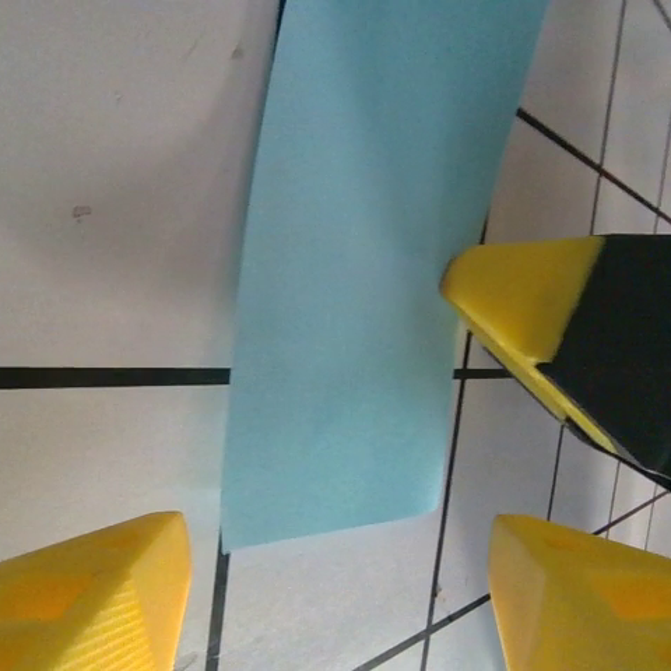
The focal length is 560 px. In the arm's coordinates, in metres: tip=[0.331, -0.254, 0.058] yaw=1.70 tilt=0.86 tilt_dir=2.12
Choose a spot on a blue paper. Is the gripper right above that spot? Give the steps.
Blue paper: pixel (392, 101)
Going straight down, the gripper lands at: (186, 467)
Offset right in the picture ≈ 0.067 m
Offset up in the picture ≈ 0.091 m
Picture right, in the arm's axes = (cos(yaw), sin(yaw)) = (cos(1.70), sin(1.70)) = (-0.129, 0.992)
Picture up, in the arm's axes = (-sin(yaw), cos(yaw)) = (-0.992, -0.129)
Move = offset right · picture right + offset up · picture up = 0.067 · (-0.129, 0.992) + 0.091 · (-0.992, -0.129) = (-0.099, 0.055) m
Target = tip + move = (0.331, -0.254) + (-0.099, 0.055) = (0.232, -0.199) m
Length of the move = √((-0.099)² + 0.055²) = 0.113 m
Lined up (within 0.02 m)? 0.113 ≥ 0.02, so no
